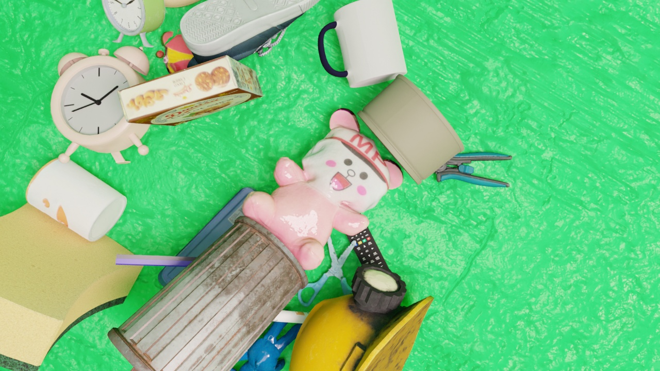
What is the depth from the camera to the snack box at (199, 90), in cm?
62.3
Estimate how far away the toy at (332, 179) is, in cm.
62.3
